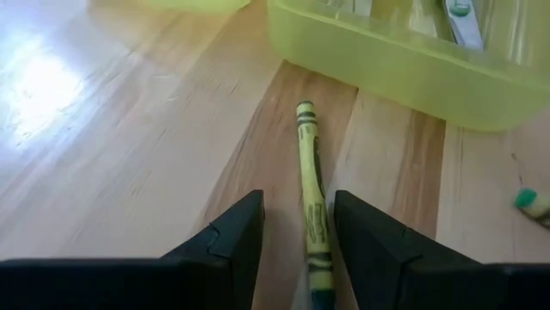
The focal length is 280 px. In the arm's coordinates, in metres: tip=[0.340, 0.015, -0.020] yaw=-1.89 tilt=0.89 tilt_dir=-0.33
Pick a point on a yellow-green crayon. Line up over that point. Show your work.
Yellow-green crayon: at (311, 195)
Going straight down, the gripper lands at: (302, 205)
Gap right in the picture ≈ 0.002 m
Gap up in the picture ≈ 0.000 m
Picture right, in the arm's axes = (cos(yaw), sin(yaw)) = (cos(-1.89), sin(-1.89)) = (-0.314, -0.949)
Picture up, in the arm's axes = (-sin(yaw), cos(yaw)) = (0.949, -0.314)
Move = gap right × picture right + gap up × picture up = 0.002 × (-0.314, -0.949) + 0.000 × (0.949, -0.314) = (-0.001, -0.002) m
Target = tip + move = (0.340, 0.015) + (-0.001, -0.002) = (0.339, 0.013) m
Distance to move = √((-0.001)² + (-0.002)²) = 0.002 m
Lined up before moving (within 0.02 m)? 0.002 < 0.02, so yes
